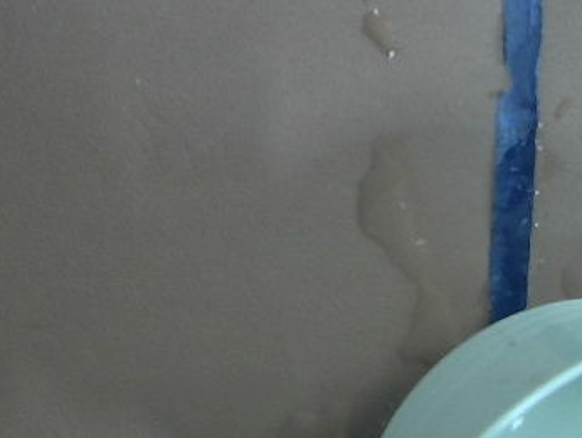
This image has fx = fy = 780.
> Camera distance of the point at (285, 165) in m?
Estimated at 0.167 meters.
> How far is the point at (530, 73) from me, looking through this camera in m?
I'd say 0.172 meters.
> Which is at a greater distance from the camera, the point at (449, 437) or the point at (273, 354)?
I'd go with the point at (273, 354).
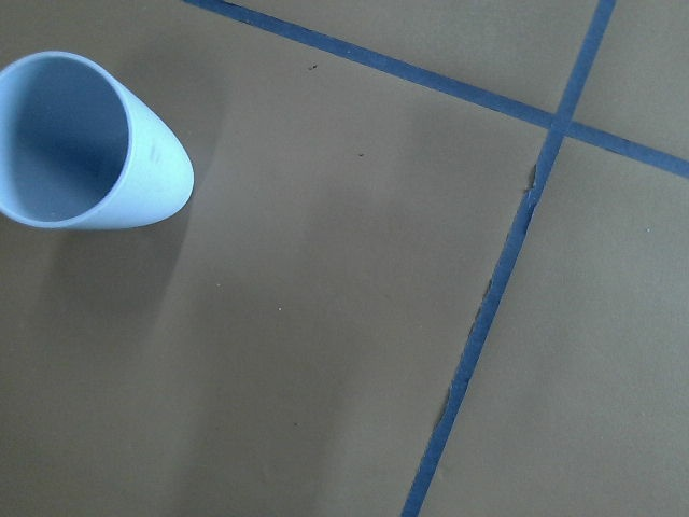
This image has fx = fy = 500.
> Camera distance of the point at (470, 414) in m?
Estimated at 0.309 meters.
> How far is the point at (387, 46) from me, looking through this camera in m?
I'd say 0.317 meters.
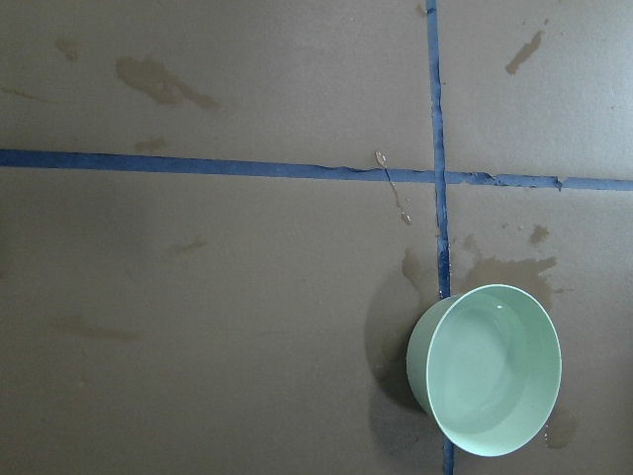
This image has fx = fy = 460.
> Camera distance of the point at (346, 307) in m?
Estimated at 0.334 meters.
> How far is the point at (237, 24) from me, looking through this camera in m?
I'd say 0.317 meters.
